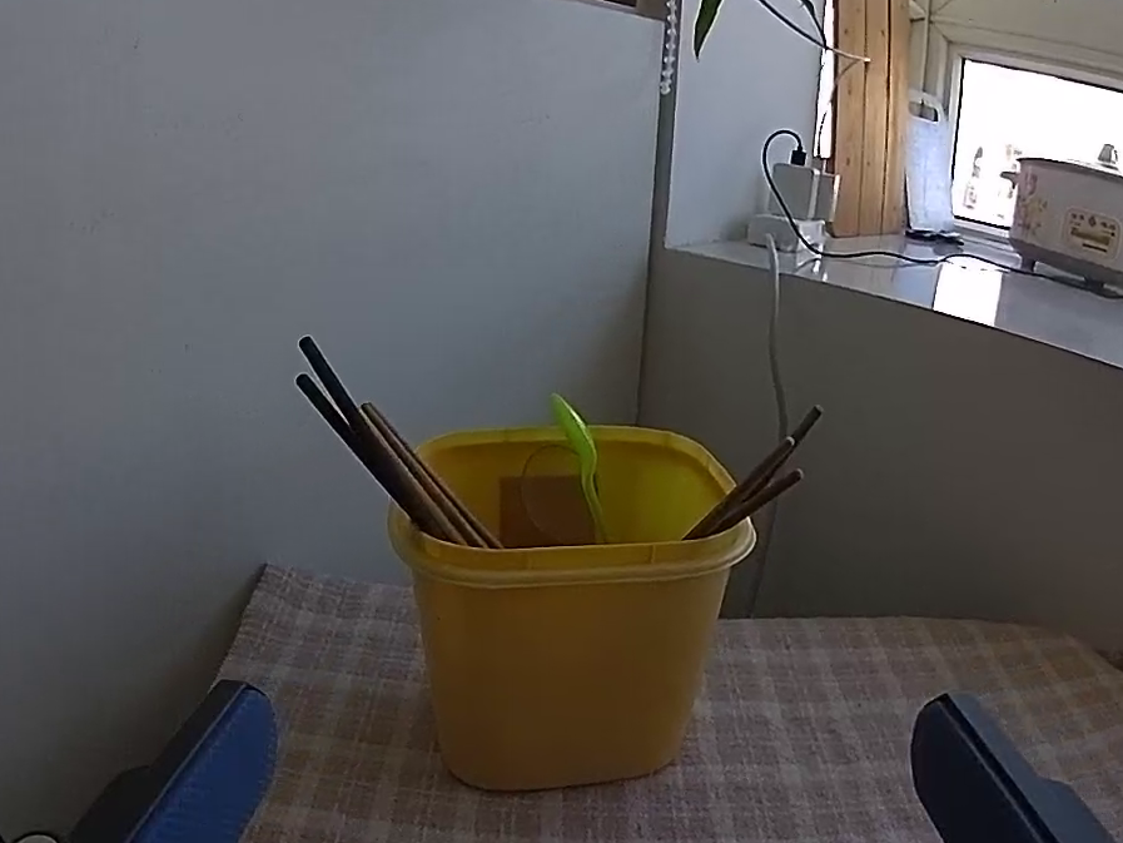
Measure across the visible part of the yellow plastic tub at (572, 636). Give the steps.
Physical size ≈ 16.9 cm
Edges: (563, 432), (592, 783)
Size in the image = √((592 − 563)² + (783 − 432)²) = 352 px
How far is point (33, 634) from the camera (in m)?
0.337
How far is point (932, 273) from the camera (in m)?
0.691
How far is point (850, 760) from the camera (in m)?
0.367
